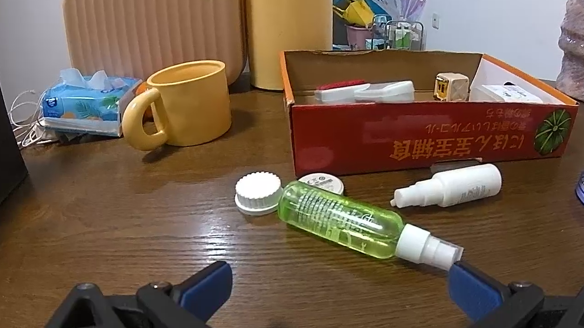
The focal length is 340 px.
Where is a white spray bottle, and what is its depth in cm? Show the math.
Pixel: (452, 186)
Edge pixels: (442, 171), (449, 206)
Size in the image = √((449 - 442)² + (206 - 171)²) = 36 px
Real size ≈ 2.9 cm
Distance from the camera = focal length × real size / size in the image = 340 × 2.9 / 36 = 27.4 cm
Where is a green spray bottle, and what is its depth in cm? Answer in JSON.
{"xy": [343, 218], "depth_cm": 22.1}
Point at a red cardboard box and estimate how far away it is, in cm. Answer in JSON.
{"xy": [434, 131], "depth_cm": 30.1}
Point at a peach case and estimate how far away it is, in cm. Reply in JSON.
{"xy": [157, 19], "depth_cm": 41.2}
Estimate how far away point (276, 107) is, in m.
0.456
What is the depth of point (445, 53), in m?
0.496
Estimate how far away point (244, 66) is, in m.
0.507
